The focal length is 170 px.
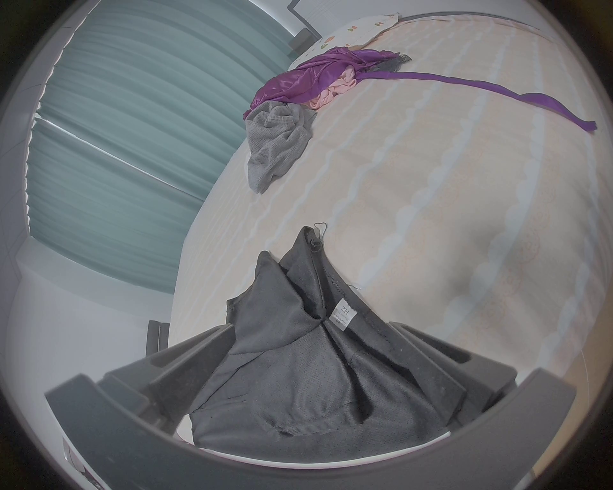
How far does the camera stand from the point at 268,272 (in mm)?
217

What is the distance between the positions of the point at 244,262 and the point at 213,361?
0.249 m

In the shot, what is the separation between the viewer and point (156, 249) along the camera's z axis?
1.556m

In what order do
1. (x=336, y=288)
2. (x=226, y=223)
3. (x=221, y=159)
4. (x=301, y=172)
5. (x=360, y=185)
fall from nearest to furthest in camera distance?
(x=336, y=288) < (x=360, y=185) < (x=301, y=172) < (x=226, y=223) < (x=221, y=159)

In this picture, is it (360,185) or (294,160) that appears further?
(294,160)

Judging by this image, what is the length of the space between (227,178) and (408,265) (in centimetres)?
90.0

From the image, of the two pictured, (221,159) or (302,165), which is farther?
(221,159)

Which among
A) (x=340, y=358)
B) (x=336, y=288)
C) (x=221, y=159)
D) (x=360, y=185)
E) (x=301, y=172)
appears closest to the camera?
(x=340, y=358)

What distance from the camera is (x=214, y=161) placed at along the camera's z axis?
1274 mm

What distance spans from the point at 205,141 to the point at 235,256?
1.399 metres

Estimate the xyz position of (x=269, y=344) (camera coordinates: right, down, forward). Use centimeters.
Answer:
(-4.3, 11.7, 17.6)

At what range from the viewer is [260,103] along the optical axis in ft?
1.025

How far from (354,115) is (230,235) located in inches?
15.40

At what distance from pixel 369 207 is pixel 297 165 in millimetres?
188

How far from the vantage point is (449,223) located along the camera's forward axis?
0.348 ft

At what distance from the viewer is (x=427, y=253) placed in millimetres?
113

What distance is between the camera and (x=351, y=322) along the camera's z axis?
13.4 cm

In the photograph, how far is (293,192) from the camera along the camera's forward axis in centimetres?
26.8

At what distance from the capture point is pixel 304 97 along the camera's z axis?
32.0cm

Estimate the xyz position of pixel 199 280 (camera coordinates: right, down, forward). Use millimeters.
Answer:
(-370, 121, 503)

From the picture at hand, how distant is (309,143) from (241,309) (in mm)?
326

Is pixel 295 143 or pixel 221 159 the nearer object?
pixel 295 143

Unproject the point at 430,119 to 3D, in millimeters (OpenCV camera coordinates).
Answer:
(148, -150, 137)
